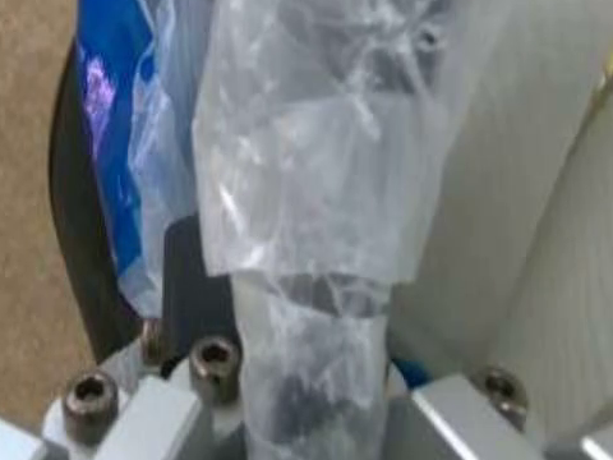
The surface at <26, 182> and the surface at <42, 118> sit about 4.8 cm from each other.
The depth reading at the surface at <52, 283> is 42.2 cm.
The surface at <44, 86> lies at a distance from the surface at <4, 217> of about 10.1 cm.
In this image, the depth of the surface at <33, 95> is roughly 47.6 cm.
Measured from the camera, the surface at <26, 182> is 44.5 cm away.
